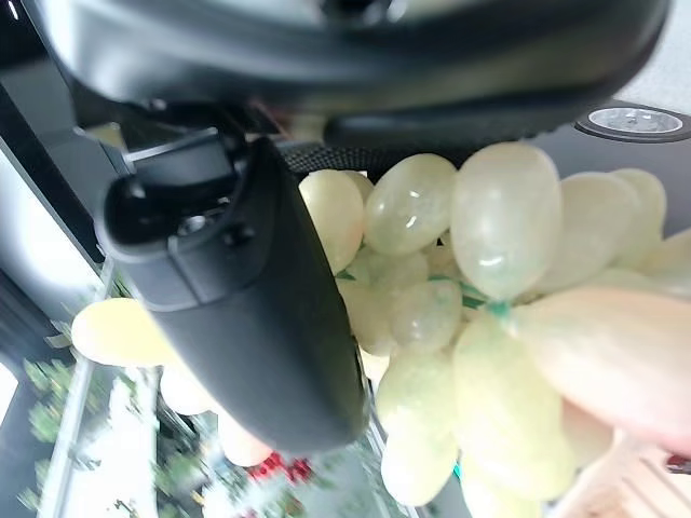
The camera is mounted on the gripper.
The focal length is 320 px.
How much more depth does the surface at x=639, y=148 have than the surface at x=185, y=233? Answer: around 0.401 m
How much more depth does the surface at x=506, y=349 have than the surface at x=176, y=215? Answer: around 0.025 m
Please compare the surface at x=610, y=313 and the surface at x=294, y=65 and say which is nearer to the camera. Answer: the surface at x=294, y=65
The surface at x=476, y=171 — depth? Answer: around 0.079 m
